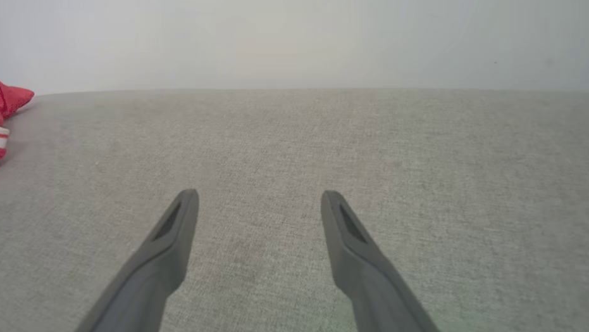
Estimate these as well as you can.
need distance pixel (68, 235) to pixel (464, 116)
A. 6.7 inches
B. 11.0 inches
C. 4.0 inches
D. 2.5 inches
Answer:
B
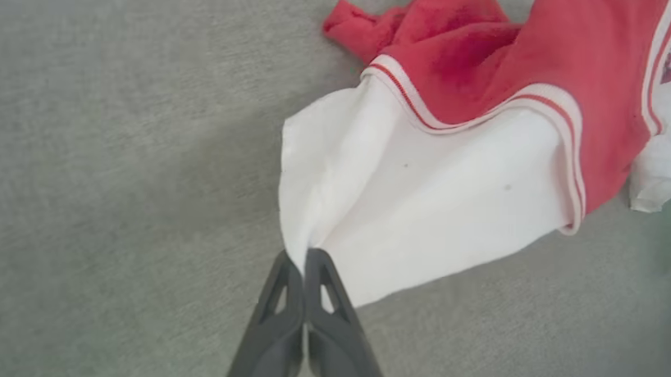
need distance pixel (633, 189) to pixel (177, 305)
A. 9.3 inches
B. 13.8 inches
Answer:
B
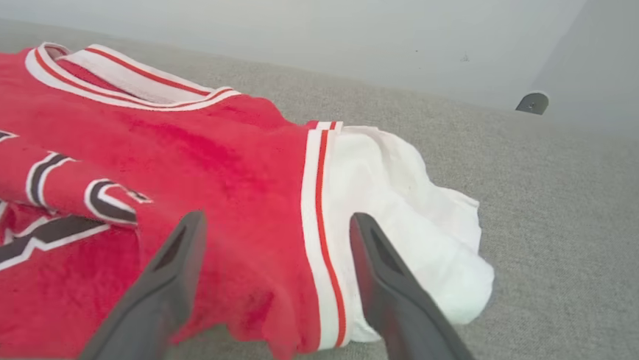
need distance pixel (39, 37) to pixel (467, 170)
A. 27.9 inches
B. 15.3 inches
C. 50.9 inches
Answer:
B
